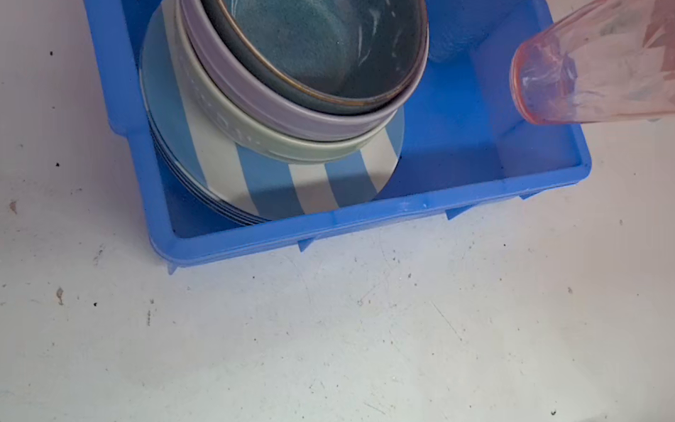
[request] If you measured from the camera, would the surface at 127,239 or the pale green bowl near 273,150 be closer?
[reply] Looks like the pale green bowl near 273,150.
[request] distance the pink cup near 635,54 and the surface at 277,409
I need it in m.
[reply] Approximately 0.332 m.
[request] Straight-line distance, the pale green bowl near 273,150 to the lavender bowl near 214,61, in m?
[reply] Just about 0.061 m.
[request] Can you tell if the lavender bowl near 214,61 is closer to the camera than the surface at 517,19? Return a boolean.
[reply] True
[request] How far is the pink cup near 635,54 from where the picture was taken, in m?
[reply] 0.280 m from the camera.
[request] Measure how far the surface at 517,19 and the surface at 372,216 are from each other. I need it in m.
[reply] About 0.268 m.
